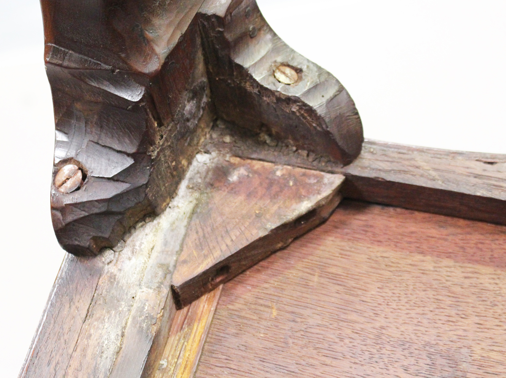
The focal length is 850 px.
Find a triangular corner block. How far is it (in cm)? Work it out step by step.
Position in the image: (248, 220)
Edge pixels: (173, 274), (319, 171)
Apparent span = sqrt((319 - 173)^2 + (274 - 171)^2) = 179 px
Physical span ≈ 7.0 cm
Distance = focal length * physical span / apparent span = 850 * 7.0 / 179 = 33.2 cm
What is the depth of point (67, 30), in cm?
30.0
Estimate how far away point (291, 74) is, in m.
0.332
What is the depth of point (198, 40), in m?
0.327
